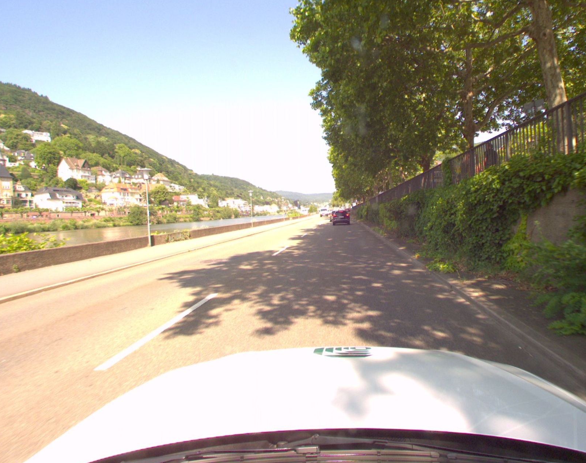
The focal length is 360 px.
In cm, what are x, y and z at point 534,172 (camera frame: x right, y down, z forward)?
(369, -88, 495)

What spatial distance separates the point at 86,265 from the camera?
1304 cm

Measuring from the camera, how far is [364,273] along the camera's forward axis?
27.5ft

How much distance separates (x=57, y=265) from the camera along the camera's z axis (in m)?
13.6

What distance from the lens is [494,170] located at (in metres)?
6.10

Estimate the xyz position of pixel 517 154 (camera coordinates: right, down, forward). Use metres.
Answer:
(3.72, -1.25, 5.40)

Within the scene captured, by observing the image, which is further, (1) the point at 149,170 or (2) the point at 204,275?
(1) the point at 149,170

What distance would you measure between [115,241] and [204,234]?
1013 cm

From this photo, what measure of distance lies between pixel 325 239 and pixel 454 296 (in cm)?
1326

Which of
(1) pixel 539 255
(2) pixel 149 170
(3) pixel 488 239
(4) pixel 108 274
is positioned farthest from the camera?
(2) pixel 149 170

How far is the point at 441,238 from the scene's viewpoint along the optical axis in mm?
9100

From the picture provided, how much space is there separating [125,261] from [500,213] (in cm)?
1274

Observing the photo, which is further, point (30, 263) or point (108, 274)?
point (30, 263)

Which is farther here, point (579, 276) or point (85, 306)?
point (85, 306)

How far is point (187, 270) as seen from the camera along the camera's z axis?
34.9 ft

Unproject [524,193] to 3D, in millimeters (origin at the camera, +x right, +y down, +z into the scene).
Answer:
(3797, -608, 5351)

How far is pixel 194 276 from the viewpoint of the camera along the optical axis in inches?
373

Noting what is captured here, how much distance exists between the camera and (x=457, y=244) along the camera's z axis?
7.66 m

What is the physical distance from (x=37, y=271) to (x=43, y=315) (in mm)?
6869

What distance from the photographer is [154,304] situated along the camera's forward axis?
6538 millimetres

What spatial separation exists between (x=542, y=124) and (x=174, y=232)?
23.4 m

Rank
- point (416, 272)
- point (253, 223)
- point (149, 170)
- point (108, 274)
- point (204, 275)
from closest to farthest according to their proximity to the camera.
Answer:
1. point (416, 272)
2. point (204, 275)
3. point (108, 274)
4. point (149, 170)
5. point (253, 223)

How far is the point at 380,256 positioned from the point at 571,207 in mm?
7138
